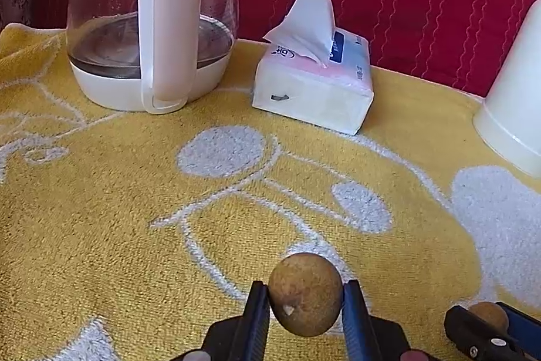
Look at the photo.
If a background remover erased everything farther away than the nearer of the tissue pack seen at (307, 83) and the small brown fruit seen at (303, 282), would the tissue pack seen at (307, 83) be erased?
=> yes
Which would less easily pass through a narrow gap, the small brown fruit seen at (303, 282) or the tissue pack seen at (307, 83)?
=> the tissue pack
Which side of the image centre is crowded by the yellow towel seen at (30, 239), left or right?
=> left
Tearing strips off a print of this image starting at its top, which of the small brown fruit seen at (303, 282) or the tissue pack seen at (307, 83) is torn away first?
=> the tissue pack
